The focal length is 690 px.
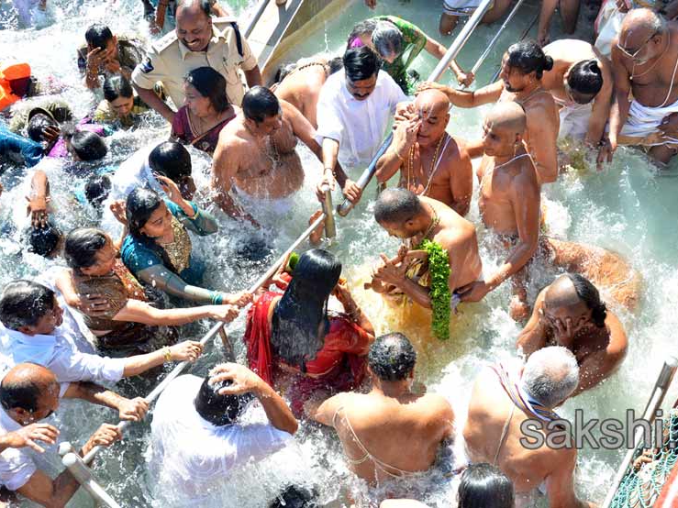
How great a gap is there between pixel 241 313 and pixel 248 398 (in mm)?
1604

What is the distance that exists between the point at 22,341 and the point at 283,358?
1408mm

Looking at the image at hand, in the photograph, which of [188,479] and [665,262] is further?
[665,262]

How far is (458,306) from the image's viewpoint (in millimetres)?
4816

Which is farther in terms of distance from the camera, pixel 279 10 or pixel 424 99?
pixel 279 10

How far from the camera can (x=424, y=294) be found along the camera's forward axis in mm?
4280

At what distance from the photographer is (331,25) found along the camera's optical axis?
26.2ft

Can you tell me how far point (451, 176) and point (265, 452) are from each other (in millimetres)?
2314

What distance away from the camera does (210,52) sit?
584 centimetres

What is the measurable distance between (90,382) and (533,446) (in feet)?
8.05

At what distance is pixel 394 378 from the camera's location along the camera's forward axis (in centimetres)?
342

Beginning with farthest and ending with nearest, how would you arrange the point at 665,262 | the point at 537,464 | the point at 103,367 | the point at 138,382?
the point at 665,262, the point at 138,382, the point at 103,367, the point at 537,464

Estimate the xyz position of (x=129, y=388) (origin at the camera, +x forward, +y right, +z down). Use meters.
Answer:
(4.65, -1.40, 0.90)

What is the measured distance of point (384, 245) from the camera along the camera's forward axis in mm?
5588

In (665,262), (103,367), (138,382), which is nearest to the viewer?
(103,367)

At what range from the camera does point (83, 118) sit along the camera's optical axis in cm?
666

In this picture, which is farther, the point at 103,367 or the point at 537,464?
the point at 103,367

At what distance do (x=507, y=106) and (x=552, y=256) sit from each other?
1.16 meters

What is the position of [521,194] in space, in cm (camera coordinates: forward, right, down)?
(438, 118, -38)

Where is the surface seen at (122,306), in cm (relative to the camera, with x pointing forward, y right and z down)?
(414, -129, 31)

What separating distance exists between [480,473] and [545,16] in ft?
17.2

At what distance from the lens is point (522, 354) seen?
4114 millimetres

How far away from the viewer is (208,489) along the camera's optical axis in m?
3.59
